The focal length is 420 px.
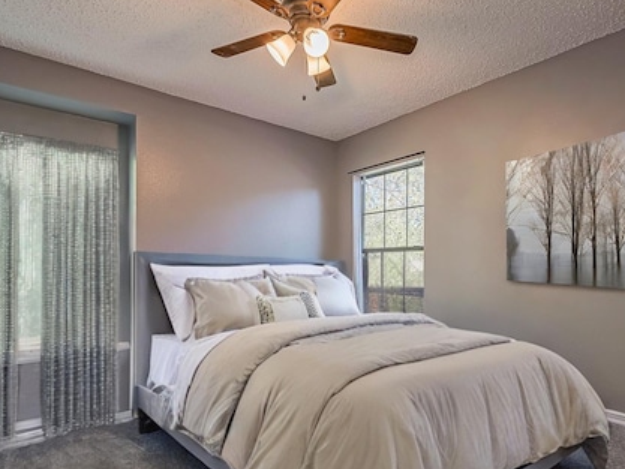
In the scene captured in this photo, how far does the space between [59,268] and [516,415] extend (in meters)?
3.00

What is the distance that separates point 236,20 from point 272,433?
2.23m

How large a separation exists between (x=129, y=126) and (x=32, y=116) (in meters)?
0.61

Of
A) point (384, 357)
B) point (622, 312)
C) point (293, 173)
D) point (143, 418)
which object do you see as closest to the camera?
point (384, 357)

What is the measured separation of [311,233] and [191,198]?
50.8 inches

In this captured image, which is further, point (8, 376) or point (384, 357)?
point (8, 376)

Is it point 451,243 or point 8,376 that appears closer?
point 8,376

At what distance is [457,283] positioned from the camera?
11.1 feet

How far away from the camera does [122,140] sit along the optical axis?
3.49 meters

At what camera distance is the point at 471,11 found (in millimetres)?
2348

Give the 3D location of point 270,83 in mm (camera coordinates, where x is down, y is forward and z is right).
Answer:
(-1143, 3308, -300)

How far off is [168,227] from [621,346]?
3.33 meters

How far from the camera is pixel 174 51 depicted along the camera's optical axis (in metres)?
2.91

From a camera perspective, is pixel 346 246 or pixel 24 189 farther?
pixel 346 246

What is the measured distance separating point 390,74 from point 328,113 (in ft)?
2.87

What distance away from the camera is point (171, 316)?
3.03 meters

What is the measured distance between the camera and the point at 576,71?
8.90ft

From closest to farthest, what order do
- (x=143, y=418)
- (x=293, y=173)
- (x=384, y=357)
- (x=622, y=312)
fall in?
1. (x=384, y=357)
2. (x=622, y=312)
3. (x=143, y=418)
4. (x=293, y=173)

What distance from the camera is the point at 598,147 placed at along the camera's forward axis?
8.38 feet

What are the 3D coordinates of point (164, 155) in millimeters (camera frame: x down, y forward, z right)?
(-613, 3468, -1148)

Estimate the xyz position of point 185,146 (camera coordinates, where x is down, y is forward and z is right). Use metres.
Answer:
(-0.71, 3.59, -1.02)

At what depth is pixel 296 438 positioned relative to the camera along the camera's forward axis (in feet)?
4.79

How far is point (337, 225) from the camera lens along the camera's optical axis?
15.0ft
